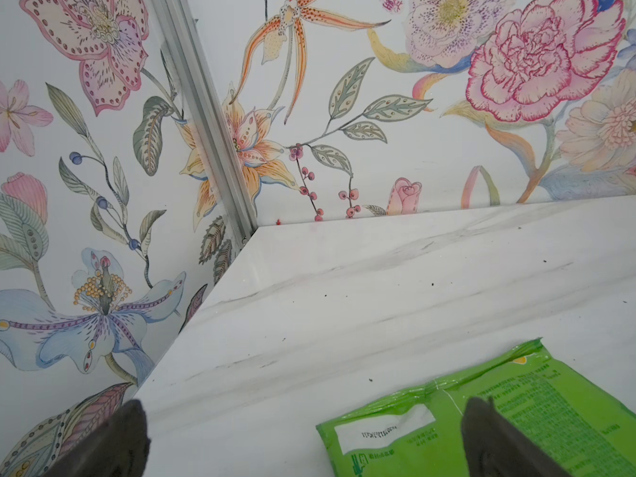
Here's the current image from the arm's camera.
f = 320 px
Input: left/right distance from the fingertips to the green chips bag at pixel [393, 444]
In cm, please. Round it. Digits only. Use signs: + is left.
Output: -5
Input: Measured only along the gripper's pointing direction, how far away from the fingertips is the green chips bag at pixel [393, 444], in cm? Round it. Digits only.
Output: 6
